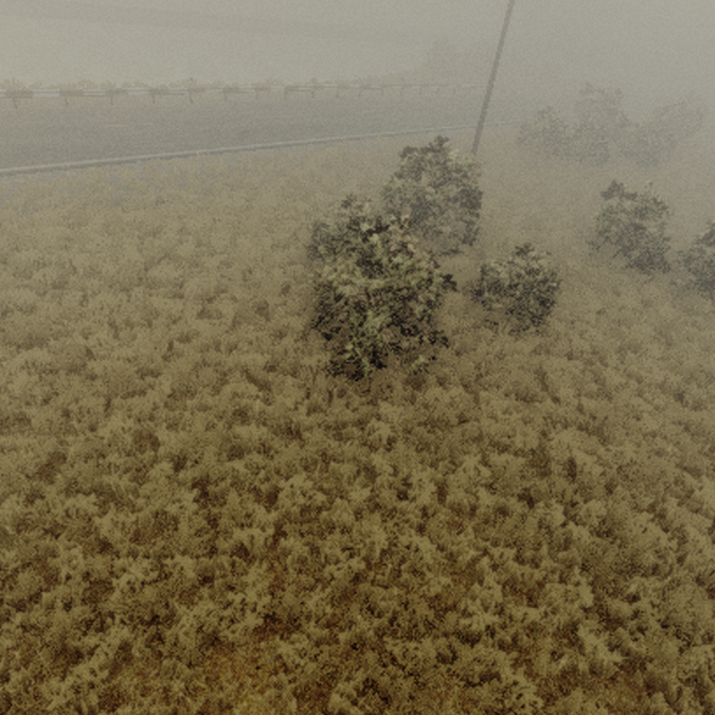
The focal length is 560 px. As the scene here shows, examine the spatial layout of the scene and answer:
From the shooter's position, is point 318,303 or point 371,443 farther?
point 318,303

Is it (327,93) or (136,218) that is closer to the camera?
(136,218)

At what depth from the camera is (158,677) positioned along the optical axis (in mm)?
7580

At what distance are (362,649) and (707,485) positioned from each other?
7106mm

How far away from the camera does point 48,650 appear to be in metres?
7.81

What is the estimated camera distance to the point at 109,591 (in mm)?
8462

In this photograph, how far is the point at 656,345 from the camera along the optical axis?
558 inches

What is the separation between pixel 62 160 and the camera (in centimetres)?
2006

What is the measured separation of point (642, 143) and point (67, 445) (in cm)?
3129

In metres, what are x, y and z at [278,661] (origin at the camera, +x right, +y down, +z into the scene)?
(-0.97, 3.86, 7.91)

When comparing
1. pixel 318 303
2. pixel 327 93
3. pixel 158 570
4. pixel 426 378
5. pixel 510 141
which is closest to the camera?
pixel 158 570

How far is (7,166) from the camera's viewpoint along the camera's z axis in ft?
62.6

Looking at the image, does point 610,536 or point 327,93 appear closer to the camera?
point 610,536

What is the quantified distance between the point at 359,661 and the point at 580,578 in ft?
11.4

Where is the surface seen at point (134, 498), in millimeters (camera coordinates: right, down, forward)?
(-3426, 2110, 9418)

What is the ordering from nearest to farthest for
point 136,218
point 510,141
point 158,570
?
point 158,570, point 136,218, point 510,141

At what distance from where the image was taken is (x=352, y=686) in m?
7.50

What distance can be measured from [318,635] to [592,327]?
11205 mm

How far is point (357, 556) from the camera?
9.21 m

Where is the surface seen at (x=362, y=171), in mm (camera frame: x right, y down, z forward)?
(269, -7942, 23017)
